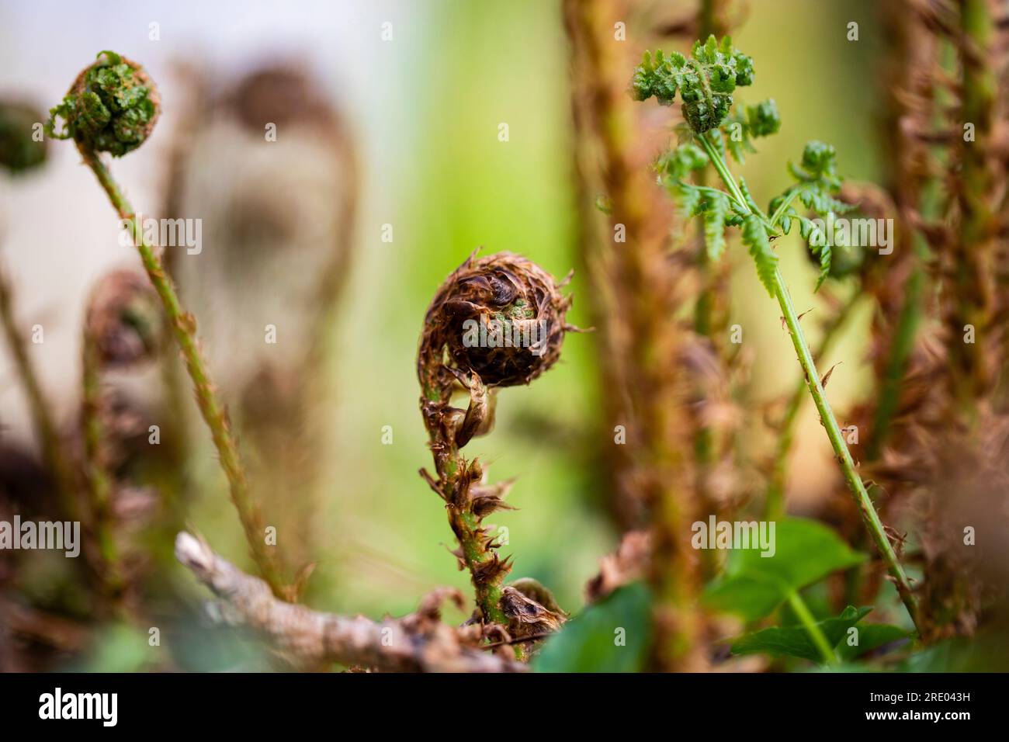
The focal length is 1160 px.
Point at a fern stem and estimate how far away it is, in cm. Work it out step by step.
Position in the image: (827, 413)
Edges: (702, 134), (920, 631)
Apparent span = √((920 - 702)² + (631 - 134)²) = 543 px
Real span ≈ 12.8 cm
Distance = focal length × real span / apparent span = 1160 × 12.8 / 543 = 27.3 cm
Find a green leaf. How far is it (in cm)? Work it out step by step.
Position in the image: (780, 568)
Edges: (707, 605), (840, 540)
Apparent span = √((840 - 707)² + (605 - 540)²) = 148 px
Real span ≈ 3.7 cm
Distance = focal length × real span / apparent span = 1160 × 3.7 / 148 = 29.0 cm
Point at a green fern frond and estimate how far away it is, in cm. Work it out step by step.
Position in the image: (695, 81)
Edges: (631, 84), (753, 77)
Apparent span = √((753 - 631)² + (84 - 77)²) = 122 px
Real span ≈ 2.8 cm
Distance = focal length × real span / apparent span = 1160 × 2.8 / 122 = 26.6 cm
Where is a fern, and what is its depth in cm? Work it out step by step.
Position in the image: (753, 222)
Edges: (692, 53), (914, 622)
Apparent span = √((914 - 692)² + (622 - 53)²) = 611 px
Real span ≈ 14.0 cm
Distance = focal length × real span / apparent span = 1160 × 14.0 / 611 = 26.6 cm
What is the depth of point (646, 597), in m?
0.27
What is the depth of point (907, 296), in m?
0.37
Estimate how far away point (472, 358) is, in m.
0.28
